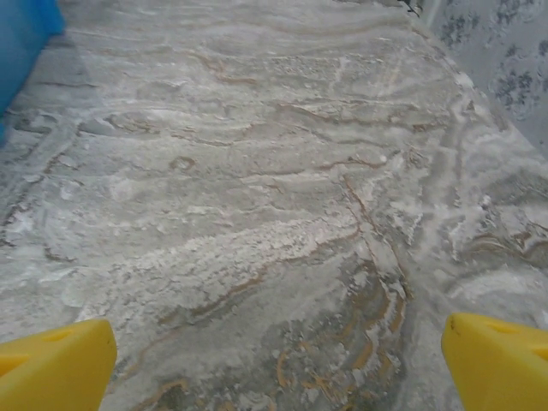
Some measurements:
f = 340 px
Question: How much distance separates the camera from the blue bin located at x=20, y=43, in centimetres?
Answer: ~23.4 cm.

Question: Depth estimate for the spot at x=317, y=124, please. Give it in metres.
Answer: ~0.228 m.

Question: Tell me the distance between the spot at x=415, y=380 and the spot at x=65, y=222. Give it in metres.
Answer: ~0.181 m.

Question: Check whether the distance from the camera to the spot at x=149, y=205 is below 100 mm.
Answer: No.

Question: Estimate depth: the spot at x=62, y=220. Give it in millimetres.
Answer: ~172 mm.

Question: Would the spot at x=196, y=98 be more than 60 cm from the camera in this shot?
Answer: No.

